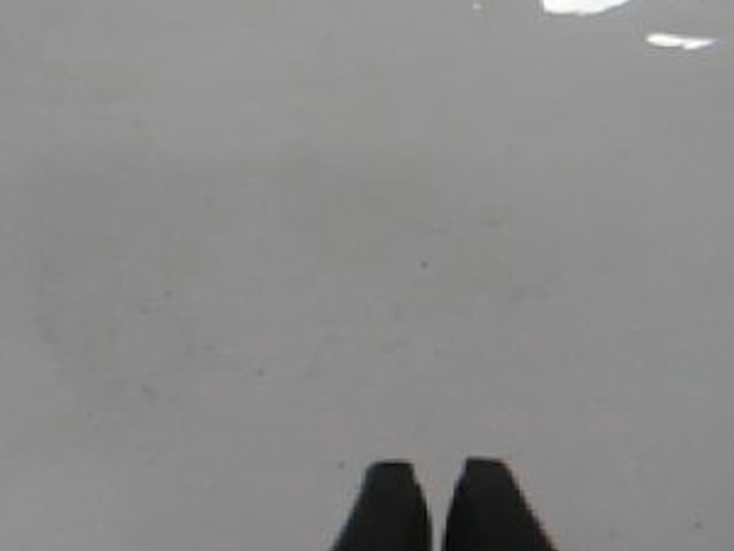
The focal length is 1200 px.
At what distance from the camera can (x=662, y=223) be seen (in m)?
0.162

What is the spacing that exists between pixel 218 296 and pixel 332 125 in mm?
29

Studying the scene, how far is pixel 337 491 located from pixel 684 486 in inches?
1.79

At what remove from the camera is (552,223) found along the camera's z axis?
16.4 centimetres

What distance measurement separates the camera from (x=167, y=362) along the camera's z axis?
0.557ft

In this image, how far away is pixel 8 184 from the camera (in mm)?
177

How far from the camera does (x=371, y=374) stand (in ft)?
0.542

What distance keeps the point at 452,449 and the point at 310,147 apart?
0.047 meters

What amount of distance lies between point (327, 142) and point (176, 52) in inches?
1.05

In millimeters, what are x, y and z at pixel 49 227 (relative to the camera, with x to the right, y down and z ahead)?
(-45, -7, 175)

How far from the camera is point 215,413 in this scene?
0.167 m

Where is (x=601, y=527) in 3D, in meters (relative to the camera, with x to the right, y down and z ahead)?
(0.030, 0.033, 0.157)

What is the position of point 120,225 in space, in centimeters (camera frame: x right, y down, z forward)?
(-3.5, -0.7, 17.3)

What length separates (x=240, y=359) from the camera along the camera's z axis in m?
0.168

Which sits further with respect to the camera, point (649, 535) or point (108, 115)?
point (108, 115)

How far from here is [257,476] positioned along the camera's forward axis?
16.5 cm

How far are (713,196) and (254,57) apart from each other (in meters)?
0.068

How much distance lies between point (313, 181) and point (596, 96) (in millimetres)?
42

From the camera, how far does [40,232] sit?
17.5 cm
